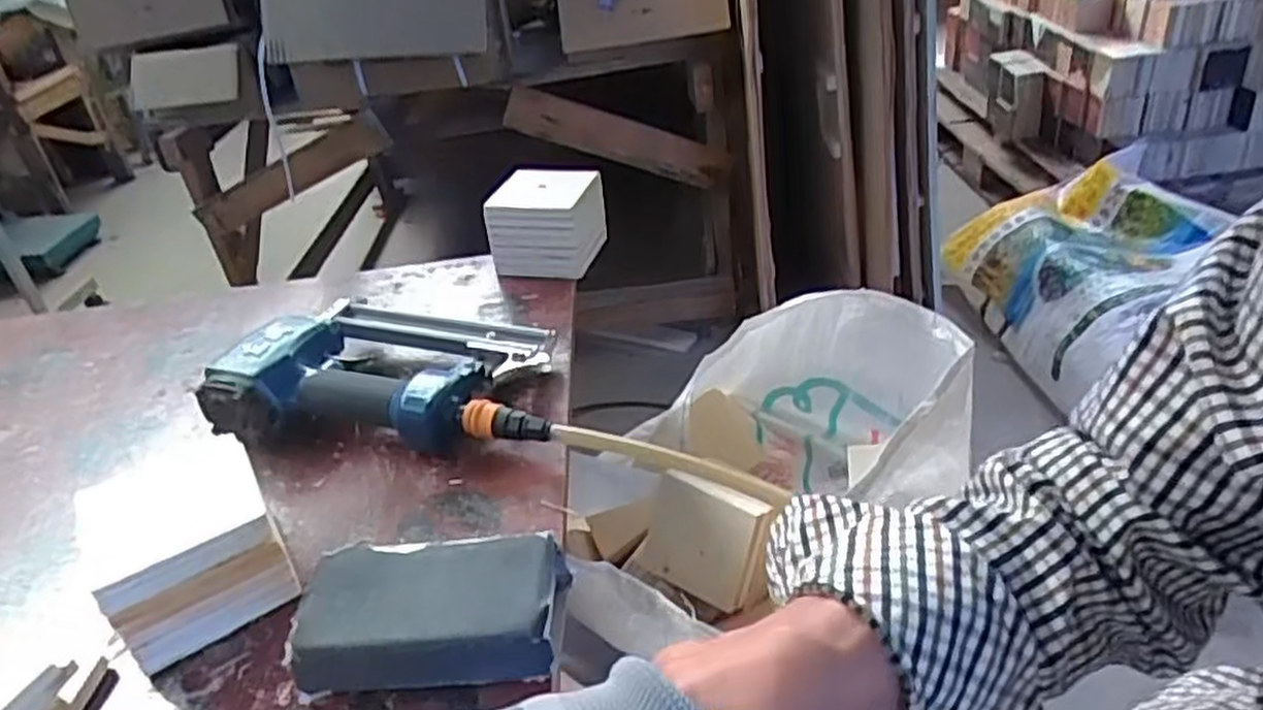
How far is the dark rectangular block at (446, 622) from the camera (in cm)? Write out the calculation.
Edge pixels: (292, 622), (564, 605)
Actual size ≈ 15.0 cm
Apparent size = √((564 - 292)² + (622 - 605)²) = 273 px
Focal length ≈ 820 px
Depth = focal length × actual size / apparent size = 820 × 15.0 / 273 = 45.1 cm
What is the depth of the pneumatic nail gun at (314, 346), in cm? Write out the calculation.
Edge pixels: (233, 346), (549, 364)
Actual size ≈ 24.7 cm
Apparent size = √((549 - 233)² + (364 - 346)²) = 317 px
Depth = focal length × actual size / apparent size = 820 × 24.7 / 317 = 63.9 cm
